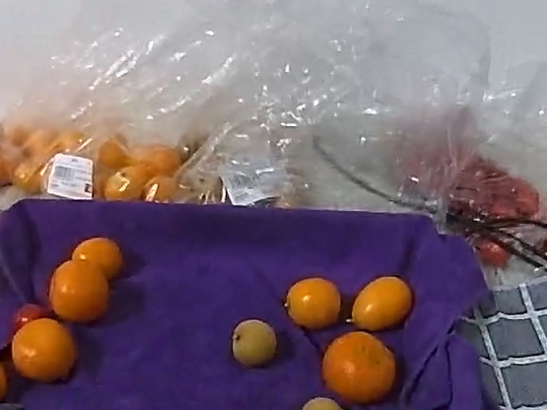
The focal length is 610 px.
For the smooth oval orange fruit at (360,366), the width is 42 millimetres.
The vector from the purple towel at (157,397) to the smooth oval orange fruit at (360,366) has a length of 121 millimetres.
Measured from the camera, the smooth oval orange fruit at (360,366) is 335 millimetres away.
